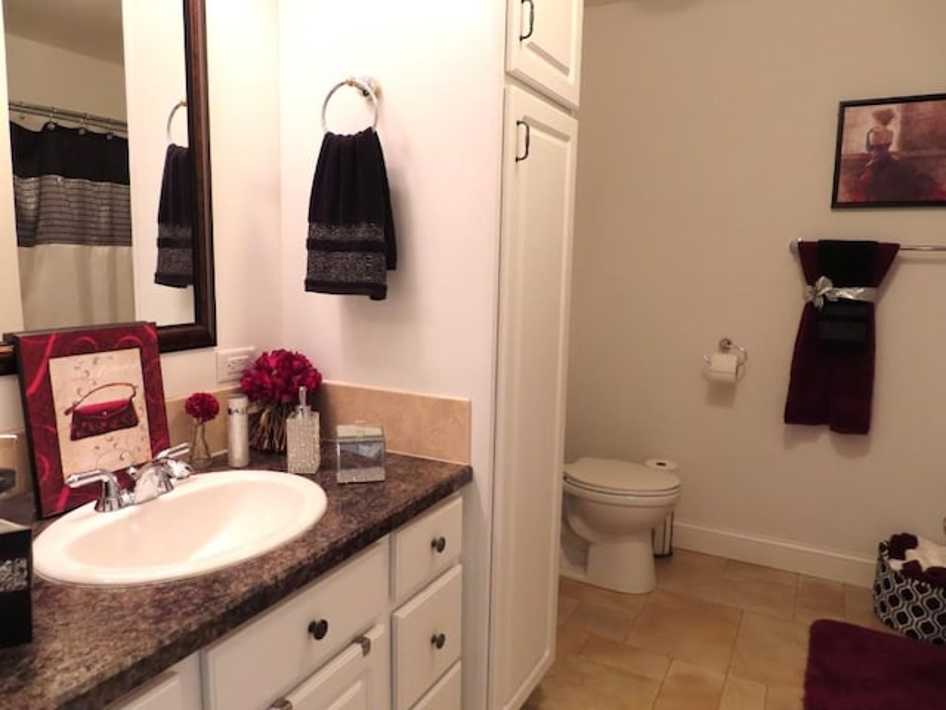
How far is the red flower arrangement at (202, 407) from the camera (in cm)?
152.3
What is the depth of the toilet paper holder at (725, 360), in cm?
295.5
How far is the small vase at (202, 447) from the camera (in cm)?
156.2
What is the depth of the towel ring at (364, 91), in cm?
162.3
